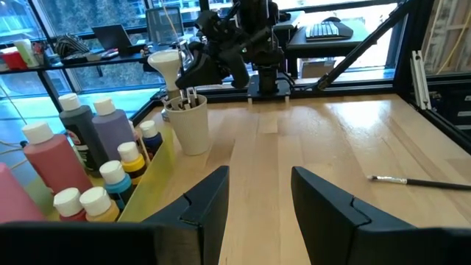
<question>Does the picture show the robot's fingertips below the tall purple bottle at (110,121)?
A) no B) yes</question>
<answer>B</answer>
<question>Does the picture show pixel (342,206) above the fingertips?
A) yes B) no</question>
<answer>B</answer>
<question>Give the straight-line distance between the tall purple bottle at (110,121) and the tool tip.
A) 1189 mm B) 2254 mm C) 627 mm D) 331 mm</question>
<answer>D</answer>
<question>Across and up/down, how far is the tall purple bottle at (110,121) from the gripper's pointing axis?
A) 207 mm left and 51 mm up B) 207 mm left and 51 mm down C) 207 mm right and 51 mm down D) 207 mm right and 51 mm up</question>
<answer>B</answer>
